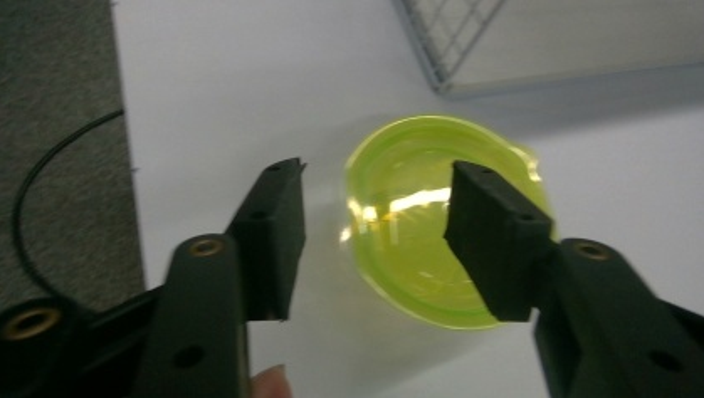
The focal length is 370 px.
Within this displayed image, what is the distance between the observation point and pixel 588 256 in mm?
71

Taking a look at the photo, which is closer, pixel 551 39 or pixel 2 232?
pixel 551 39

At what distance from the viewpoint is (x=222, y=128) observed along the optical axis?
22.0 cm

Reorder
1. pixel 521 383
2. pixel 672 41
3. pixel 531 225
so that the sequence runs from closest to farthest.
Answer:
1. pixel 531 225
2. pixel 521 383
3. pixel 672 41

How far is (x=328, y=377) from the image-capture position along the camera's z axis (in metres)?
0.18

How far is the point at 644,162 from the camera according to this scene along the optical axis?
0.30 metres

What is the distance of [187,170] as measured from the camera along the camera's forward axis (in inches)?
8.18

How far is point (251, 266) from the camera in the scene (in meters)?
0.08

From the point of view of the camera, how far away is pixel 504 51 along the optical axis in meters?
0.28

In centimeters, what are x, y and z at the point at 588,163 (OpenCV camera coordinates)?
(18.4, -2.7, 28.0)

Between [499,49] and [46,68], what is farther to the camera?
[46,68]

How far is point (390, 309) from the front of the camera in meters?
0.20

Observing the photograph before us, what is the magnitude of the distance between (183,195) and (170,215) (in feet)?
0.04

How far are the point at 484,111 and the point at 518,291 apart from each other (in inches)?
8.72

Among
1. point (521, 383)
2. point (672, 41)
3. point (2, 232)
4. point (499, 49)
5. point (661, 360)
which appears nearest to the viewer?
point (661, 360)

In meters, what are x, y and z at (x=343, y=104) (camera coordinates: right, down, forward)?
(-0.006, -0.064, 0.246)

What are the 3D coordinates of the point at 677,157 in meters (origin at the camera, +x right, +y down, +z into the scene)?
(0.278, -0.036, 0.308)

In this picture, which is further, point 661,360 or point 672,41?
point 672,41

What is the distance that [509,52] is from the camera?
0.29 meters

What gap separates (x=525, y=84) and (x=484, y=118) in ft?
0.19

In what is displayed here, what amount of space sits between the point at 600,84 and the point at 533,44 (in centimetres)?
7.8

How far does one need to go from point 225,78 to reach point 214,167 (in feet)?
0.21

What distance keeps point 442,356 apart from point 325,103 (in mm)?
171
